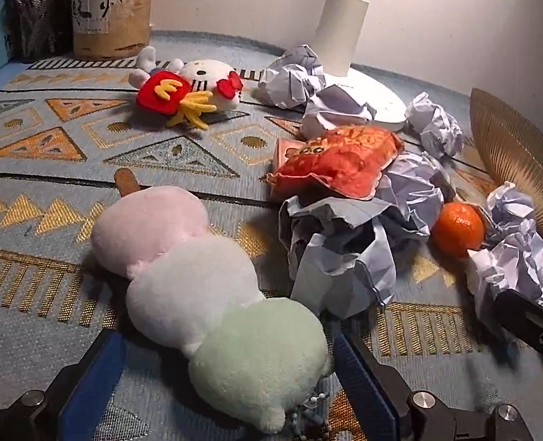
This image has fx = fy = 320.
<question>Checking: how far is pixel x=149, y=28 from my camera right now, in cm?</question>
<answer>32.1</answer>
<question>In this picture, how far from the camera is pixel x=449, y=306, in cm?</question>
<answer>16.9</answer>
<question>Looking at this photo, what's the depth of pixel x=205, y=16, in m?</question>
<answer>0.354</answer>
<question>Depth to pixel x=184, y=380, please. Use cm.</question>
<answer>11.0</answer>
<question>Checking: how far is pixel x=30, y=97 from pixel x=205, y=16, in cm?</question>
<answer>24.3</answer>
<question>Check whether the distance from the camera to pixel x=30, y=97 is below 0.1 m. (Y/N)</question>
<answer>N</answer>
